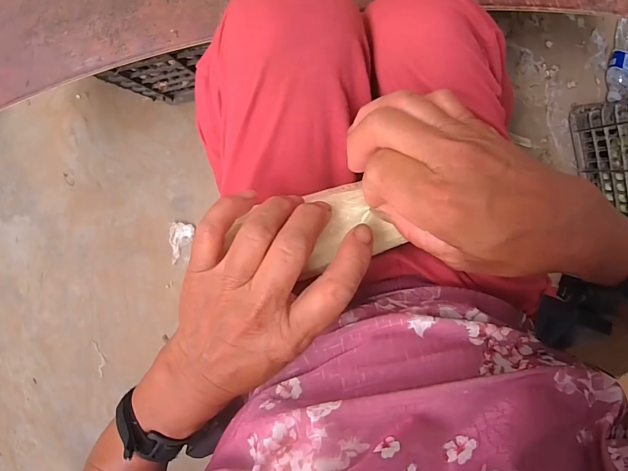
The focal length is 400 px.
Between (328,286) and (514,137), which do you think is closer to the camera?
(328,286)

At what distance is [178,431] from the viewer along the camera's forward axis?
0.237 metres

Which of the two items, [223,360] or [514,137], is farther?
[514,137]

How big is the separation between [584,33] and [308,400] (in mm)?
833

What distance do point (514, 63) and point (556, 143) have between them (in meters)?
0.167

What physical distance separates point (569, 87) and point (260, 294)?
72.1cm

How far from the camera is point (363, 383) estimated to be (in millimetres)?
219

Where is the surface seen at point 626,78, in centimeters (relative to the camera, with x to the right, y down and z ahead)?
(62.8, -30.5, 55.8)

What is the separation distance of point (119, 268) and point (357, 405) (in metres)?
0.593

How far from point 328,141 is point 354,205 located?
0.050m

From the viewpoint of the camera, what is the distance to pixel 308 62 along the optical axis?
0.220 m

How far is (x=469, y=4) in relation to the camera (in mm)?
233

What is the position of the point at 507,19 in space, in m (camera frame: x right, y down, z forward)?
(0.350, -0.389, 0.575)

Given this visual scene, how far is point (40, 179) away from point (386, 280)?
27.62 inches

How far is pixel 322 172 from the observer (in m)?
0.262

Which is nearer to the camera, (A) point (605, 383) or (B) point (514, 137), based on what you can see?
(A) point (605, 383)

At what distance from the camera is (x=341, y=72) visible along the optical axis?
0.232m

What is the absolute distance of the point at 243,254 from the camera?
19.7cm

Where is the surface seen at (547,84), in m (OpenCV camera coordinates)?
(0.430, -0.274, 0.595)

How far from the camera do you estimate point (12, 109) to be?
61.0 cm

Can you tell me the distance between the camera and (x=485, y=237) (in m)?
0.167
